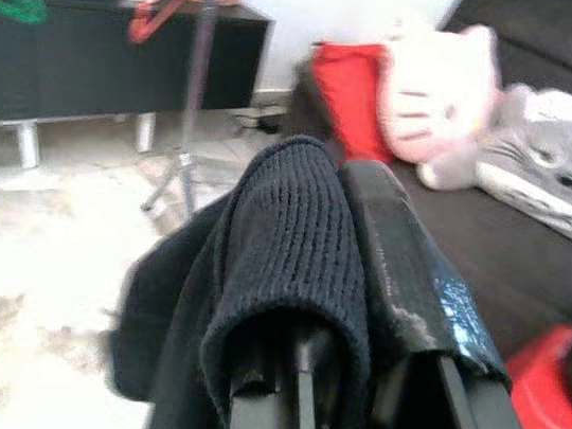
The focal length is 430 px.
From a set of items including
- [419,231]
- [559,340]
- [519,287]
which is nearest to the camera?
[419,231]

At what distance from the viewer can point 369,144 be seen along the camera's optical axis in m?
1.09

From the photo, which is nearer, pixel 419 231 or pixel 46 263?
pixel 419 231

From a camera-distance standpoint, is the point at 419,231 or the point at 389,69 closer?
the point at 419,231

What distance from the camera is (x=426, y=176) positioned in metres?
1.04

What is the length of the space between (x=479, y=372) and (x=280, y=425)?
3.7cm

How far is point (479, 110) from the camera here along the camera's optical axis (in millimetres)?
1081

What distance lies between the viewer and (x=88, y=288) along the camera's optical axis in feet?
3.52

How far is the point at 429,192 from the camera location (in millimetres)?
1054

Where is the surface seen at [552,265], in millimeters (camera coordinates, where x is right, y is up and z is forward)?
(563, -107, 925)

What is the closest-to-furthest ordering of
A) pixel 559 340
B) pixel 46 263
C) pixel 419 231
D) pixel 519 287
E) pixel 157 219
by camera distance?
pixel 419 231 → pixel 559 340 → pixel 519 287 → pixel 46 263 → pixel 157 219

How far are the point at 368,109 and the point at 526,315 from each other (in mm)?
577

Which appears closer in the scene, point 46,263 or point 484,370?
point 484,370

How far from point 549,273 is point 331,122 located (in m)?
0.63

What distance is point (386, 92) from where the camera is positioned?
39.92 inches

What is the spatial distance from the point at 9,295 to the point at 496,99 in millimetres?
1329

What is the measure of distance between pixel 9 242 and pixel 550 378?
123.2 centimetres

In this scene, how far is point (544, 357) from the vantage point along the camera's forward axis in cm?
70.8

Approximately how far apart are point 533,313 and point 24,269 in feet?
3.86

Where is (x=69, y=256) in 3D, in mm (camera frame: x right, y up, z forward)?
(-578, -113, 1135)

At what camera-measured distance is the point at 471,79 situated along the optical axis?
1.06m

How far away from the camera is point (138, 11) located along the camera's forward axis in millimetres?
1202

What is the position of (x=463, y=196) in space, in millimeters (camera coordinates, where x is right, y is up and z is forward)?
(426, 44, 1046)
